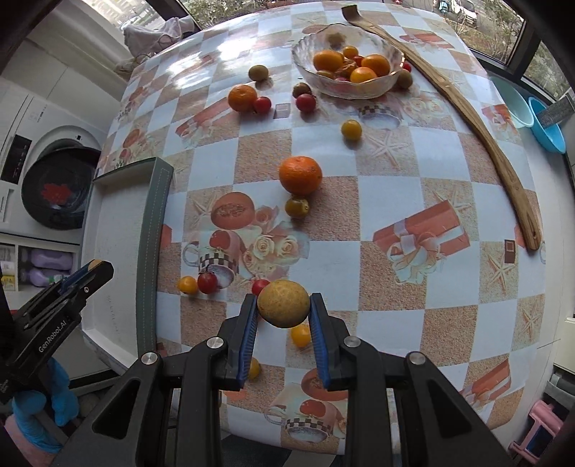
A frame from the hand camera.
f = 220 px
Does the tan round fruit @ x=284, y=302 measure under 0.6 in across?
No

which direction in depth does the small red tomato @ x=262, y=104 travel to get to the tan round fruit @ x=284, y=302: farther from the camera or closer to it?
Closer

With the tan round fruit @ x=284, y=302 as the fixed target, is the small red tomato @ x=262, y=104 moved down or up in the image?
Down

